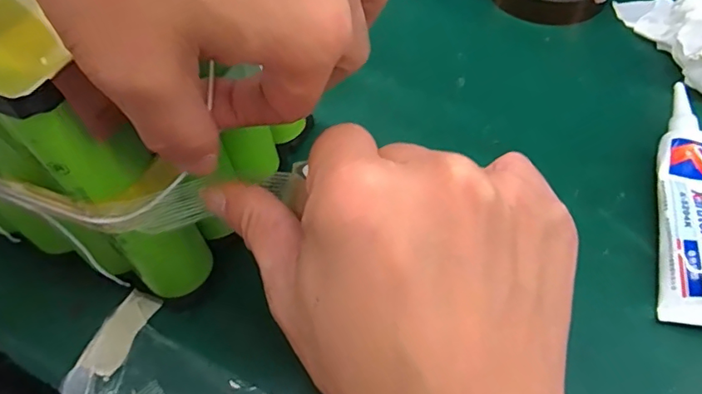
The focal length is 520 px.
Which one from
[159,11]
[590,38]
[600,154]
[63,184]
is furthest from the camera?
[590,38]

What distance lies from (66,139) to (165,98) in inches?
1.85

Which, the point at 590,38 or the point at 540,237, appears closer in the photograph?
the point at 540,237

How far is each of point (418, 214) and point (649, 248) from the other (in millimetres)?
183

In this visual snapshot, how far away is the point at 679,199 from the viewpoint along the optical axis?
9.92 inches

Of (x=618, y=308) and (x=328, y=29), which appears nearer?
(x=328, y=29)

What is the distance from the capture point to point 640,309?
0.24 metres

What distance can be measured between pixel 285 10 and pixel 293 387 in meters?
0.17

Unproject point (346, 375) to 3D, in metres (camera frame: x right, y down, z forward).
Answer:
(-0.001, 0.047, 0.140)

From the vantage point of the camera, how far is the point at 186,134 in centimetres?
16.0

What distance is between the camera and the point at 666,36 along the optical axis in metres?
0.33

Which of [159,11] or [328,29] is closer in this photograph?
[159,11]

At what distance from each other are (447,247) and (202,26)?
3.15 inches

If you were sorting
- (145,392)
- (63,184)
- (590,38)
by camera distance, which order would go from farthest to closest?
1. (590,38)
2. (145,392)
3. (63,184)

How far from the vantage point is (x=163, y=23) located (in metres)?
0.12

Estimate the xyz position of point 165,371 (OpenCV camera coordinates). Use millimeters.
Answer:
(-81, 77, 240)

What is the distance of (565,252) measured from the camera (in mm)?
150

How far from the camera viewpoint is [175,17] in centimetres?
12.2

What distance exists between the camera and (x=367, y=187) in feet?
0.42

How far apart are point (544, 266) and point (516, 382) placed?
33mm

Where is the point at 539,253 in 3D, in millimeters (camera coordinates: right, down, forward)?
(54, 16, 144)

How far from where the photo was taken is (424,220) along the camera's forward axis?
129 mm

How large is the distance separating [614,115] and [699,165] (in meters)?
0.07
